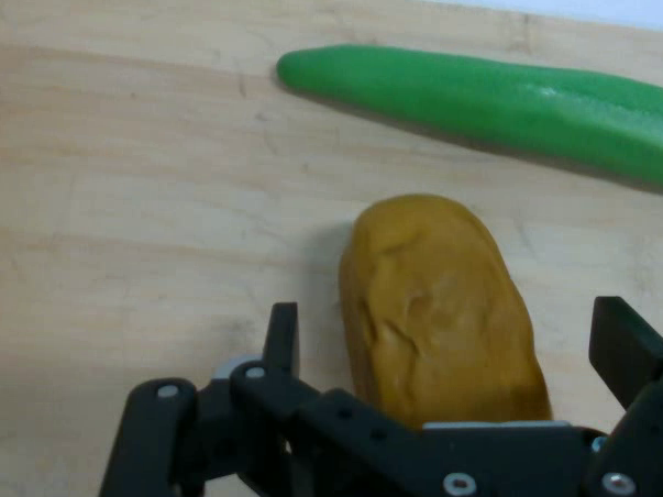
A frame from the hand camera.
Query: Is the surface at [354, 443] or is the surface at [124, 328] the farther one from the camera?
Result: the surface at [124, 328]
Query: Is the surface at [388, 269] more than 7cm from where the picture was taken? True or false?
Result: true
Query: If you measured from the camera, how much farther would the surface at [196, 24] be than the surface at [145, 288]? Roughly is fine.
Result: 6cm
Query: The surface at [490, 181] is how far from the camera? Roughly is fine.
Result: 25cm
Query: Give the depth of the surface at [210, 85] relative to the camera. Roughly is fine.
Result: 26cm
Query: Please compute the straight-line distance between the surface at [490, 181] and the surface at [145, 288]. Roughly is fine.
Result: 13cm
